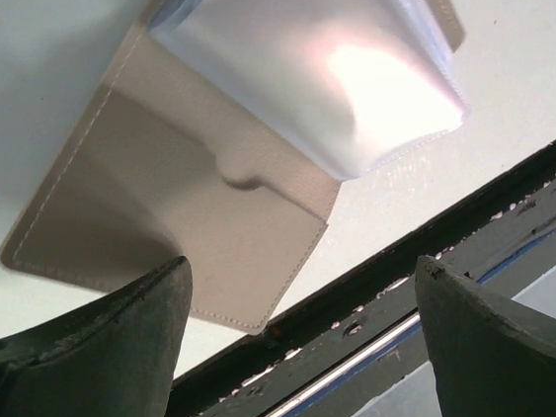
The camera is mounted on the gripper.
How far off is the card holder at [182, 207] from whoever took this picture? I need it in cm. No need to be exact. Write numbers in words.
sixteen centimetres
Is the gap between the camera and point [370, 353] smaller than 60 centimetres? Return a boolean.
true
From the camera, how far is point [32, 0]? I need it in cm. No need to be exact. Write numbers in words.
eleven centimetres
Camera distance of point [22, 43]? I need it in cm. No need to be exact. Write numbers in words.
twelve centimetres
